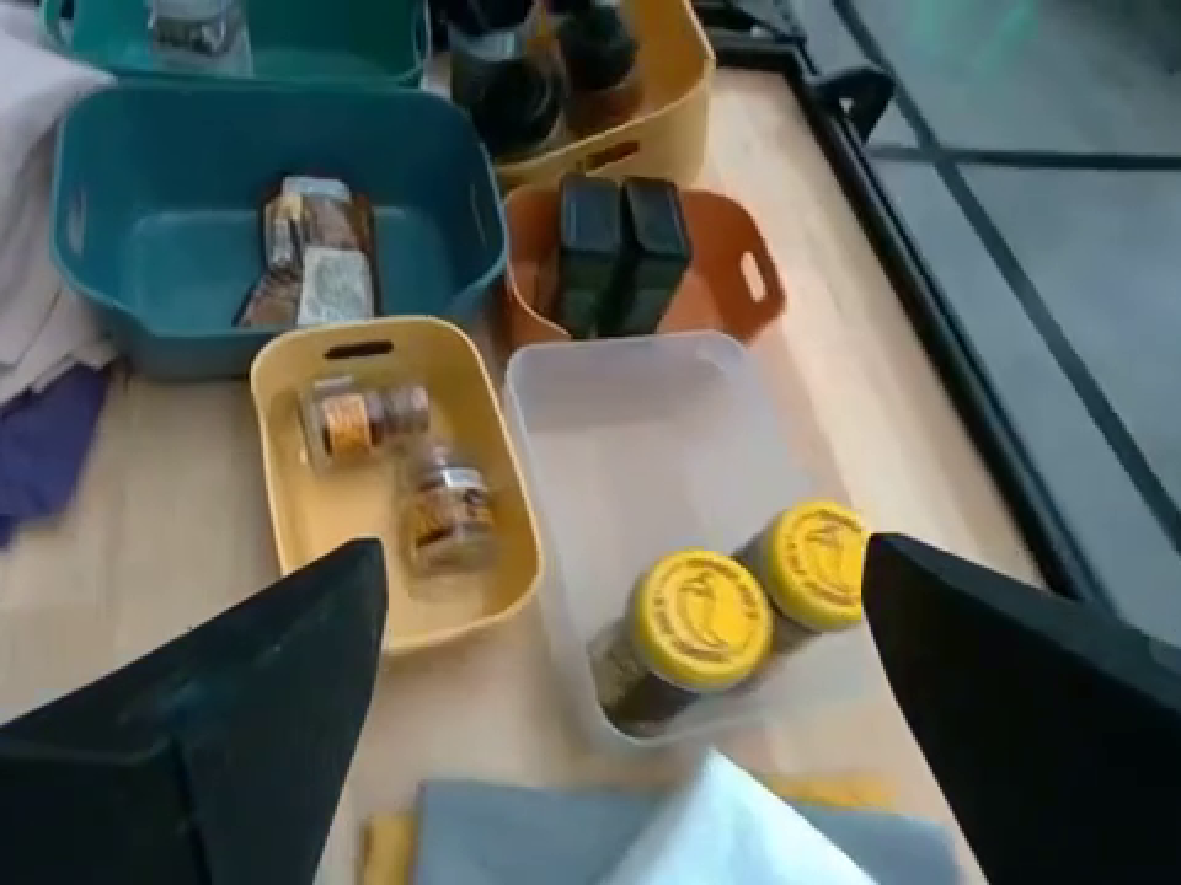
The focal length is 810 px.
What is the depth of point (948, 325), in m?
0.526
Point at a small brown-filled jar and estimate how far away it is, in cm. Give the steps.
Pixel: (685, 642)
Edge pixels: (631, 598), (721, 689)
Size in the image = sqrt((721 - 631)^2 + (689 - 598)^2) = 128 px
True size ≈ 4.3 cm
Depth = focal length * true size / size in the image = 810 * 4.3 / 128 = 27.2 cm
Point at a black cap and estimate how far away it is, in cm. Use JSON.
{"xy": [599, 45], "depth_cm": 47.4}
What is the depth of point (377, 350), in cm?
39.4
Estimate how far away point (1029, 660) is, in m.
0.075
